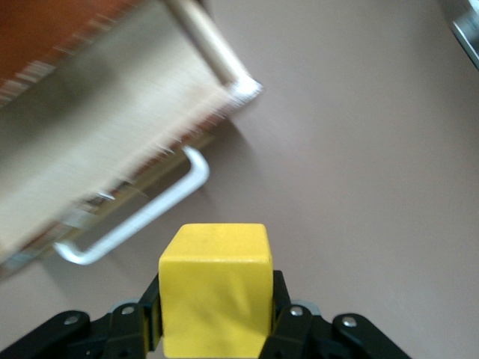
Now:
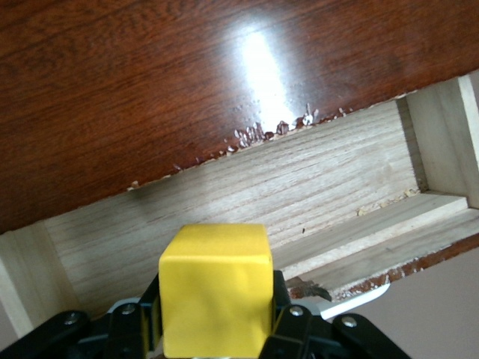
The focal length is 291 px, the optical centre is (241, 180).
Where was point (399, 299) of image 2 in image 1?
[307, 205]
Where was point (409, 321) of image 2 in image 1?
[323, 222]
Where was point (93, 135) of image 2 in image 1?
out of view
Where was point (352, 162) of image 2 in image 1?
[161, 90]
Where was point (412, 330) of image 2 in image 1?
[329, 230]
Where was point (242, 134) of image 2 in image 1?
out of view
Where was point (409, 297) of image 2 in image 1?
[316, 200]
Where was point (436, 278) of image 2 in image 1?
[336, 177]
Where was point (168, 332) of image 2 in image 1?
moved
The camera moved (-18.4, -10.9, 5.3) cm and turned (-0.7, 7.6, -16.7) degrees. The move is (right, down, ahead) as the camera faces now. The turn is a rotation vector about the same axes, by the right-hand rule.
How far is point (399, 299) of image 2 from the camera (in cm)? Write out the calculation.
In image 1: (307, 205)
Lens distortion: small
Without the rotation = (307, 205) rotated by (0.7, -7.6, 16.7) degrees = (259, 213)
Disparity in x = 259 - 399 = -140 px
Pixels from centre = 259 - 241 = 18 px
Depth = (focal length · move right - pixels from centre · move ahead) / disparity = (291 · (-18.4) - 18 · 5.3) / (-140) = (-5354.4 - 95.4) / (-140) = -5449.8 / (-140) = 38.9 cm
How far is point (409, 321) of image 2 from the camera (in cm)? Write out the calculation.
In image 1: (323, 222)
Lens distortion: small
Without the rotation = (323, 222) rotated by (0.7, -7.6, 16.7) degrees = (269, 233)
Disparity in x = 269 - 409 = -140 px
Pixels from centre = 269 - 241 = 28 px
Depth = (focal length · move right - pixels from centre · move ahead) / disparity = (291 · (-18.4) - 28 · 5.3) / (-140) = (-5354.4 - 148.4) / (-140) = -5502.8 / (-140) = 39.3 cm
